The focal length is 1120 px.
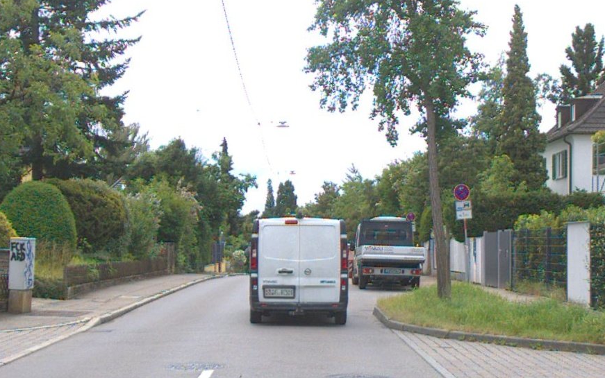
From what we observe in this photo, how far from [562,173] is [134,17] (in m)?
24.5

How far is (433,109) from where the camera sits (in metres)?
22.5

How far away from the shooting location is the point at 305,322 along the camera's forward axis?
21.0 m

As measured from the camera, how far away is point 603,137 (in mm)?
49635

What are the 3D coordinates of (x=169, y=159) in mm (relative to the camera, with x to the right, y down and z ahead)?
(-7715, -1633, 65276)

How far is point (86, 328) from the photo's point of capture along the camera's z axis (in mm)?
20104

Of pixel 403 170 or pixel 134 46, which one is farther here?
pixel 403 170

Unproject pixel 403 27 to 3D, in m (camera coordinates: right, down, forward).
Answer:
(1.89, -2.88, 21.22)

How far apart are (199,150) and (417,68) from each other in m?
46.2

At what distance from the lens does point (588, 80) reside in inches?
2773

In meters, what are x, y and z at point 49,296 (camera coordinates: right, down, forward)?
(-6.23, 2.52, 27.61)

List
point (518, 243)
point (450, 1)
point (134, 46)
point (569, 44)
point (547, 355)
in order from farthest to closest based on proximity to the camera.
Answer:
1. point (569, 44)
2. point (134, 46)
3. point (518, 243)
4. point (450, 1)
5. point (547, 355)

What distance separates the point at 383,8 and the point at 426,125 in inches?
94.8

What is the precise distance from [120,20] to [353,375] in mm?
39572

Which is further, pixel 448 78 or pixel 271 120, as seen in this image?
pixel 271 120

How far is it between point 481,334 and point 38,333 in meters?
7.34

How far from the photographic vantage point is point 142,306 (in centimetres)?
2633

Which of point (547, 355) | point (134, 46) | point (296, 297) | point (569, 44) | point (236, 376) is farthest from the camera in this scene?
point (569, 44)

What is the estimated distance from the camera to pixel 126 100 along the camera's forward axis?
48.1 meters

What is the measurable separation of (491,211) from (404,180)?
17.5 meters

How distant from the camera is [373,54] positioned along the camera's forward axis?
21.7 meters

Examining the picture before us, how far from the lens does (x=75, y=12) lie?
5003cm

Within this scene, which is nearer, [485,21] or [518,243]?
[485,21]
